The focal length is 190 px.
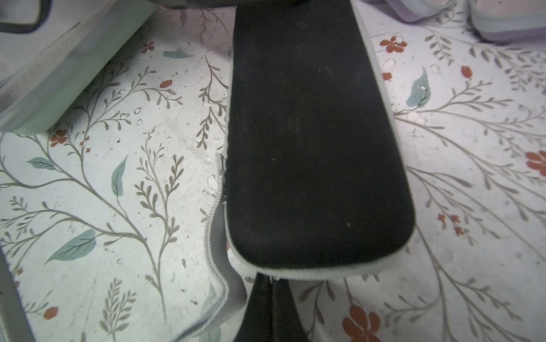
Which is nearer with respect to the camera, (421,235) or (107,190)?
(421,235)

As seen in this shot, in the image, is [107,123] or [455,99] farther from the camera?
[107,123]

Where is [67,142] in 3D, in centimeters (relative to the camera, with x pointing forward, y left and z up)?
(15.4, 16.5, 1.9)

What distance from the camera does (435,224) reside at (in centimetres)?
9.7

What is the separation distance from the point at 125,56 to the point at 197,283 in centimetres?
20.1

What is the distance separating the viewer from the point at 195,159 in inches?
5.16

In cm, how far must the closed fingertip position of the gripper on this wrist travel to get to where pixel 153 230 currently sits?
7.8

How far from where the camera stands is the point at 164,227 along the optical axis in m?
0.118

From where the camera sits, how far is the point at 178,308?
101mm

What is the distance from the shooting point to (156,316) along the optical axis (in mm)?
101

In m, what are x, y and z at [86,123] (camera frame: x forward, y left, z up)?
(0.159, 0.154, 0.034)

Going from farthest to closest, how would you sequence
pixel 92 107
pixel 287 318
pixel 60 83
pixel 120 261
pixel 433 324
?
1. pixel 92 107
2. pixel 60 83
3. pixel 120 261
4. pixel 433 324
5. pixel 287 318

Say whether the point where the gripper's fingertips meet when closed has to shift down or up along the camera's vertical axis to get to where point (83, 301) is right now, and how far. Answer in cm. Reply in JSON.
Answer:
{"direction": "down", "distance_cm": 2.1}

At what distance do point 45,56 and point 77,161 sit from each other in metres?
0.068

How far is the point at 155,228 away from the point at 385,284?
131 mm

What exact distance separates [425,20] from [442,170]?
11.4cm

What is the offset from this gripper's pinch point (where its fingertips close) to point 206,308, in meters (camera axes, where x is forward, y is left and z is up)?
(0.004, 0.034, -0.018)

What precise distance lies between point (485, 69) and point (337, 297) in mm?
161

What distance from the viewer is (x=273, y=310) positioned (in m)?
0.067

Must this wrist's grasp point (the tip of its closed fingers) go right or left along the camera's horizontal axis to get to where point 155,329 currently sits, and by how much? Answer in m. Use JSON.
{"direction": "left", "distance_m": 0.061}

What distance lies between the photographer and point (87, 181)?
13.8 centimetres

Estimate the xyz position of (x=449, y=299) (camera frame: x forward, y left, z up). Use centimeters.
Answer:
(8.7, -8.1, -5.6)

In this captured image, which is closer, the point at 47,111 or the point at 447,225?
the point at 447,225

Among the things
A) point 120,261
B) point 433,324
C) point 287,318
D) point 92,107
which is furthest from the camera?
point 92,107

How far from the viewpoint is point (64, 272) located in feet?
0.383

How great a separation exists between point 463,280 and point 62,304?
212 mm

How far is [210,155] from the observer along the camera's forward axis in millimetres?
131
